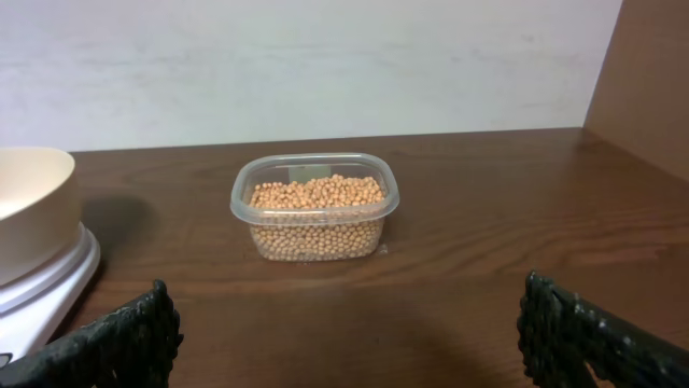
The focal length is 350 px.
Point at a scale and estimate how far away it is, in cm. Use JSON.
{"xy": [39, 295], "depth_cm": 28.2}
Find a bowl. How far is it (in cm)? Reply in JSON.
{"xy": [46, 162], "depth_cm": 33.5}
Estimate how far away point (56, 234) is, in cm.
28.5
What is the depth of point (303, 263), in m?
0.35
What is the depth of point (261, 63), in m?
0.54
